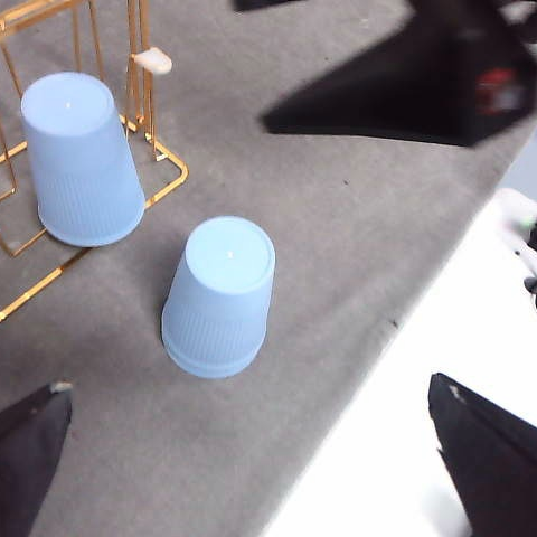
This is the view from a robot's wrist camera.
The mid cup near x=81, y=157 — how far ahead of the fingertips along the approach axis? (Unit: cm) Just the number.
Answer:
22.8
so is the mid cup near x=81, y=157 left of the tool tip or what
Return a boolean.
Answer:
True
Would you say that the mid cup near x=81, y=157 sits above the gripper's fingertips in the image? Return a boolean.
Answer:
True
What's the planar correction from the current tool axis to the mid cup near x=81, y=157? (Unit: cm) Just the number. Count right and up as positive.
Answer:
-11.1, 2.4
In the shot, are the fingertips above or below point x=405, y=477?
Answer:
Above
